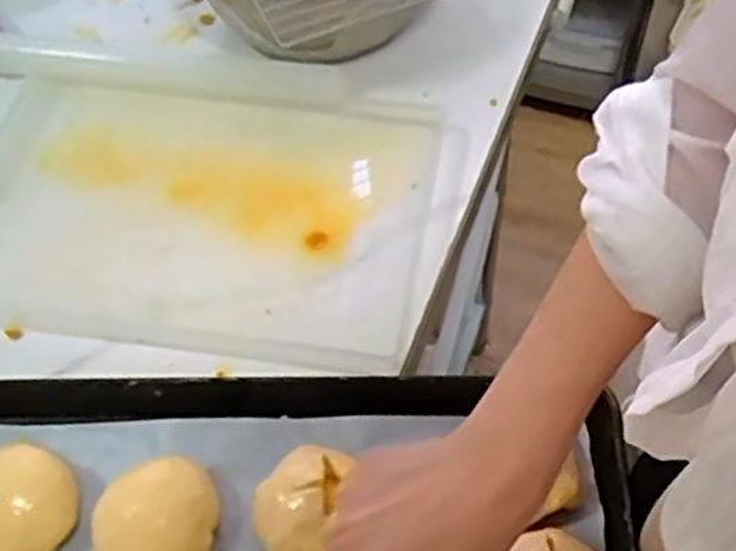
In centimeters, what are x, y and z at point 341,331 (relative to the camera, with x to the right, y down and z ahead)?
(-1.7, 3.9, 60.8)

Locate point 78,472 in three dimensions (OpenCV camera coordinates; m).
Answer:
(-0.181, 0.124, 0.575)

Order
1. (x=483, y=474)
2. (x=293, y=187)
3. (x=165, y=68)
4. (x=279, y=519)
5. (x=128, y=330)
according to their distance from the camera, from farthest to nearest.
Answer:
1. (x=165, y=68)
2. (x=293, y=187)
3. (x=128, y=330)
4. (x=279, y=519)
5. (x=483, y=474)

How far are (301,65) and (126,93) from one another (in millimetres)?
151

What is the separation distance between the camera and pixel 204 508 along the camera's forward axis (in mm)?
530

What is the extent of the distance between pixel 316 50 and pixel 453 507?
1.628 ft

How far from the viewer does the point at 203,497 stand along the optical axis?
53.1cm

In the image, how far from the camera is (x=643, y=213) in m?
0.355

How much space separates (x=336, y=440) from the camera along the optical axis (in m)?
0.572

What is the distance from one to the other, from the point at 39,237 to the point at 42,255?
17mm

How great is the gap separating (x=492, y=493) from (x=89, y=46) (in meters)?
0.600

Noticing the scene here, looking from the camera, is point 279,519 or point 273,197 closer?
point 279,519

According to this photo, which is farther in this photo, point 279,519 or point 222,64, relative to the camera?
point 222,64

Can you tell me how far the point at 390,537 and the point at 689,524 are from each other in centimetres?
13.0

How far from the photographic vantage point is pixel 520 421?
37.6 centimetres

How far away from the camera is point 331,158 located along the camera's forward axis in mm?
716

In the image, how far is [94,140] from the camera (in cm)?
72.4

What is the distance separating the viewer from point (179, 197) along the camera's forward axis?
0.697m

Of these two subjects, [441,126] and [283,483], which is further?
[441,126]

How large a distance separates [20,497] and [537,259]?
4.135ft

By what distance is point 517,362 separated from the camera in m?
0.390

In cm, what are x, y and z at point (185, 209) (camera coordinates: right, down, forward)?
(-14.3, -5.3, 69.0)

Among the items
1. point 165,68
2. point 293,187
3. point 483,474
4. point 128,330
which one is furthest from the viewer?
point 165,68
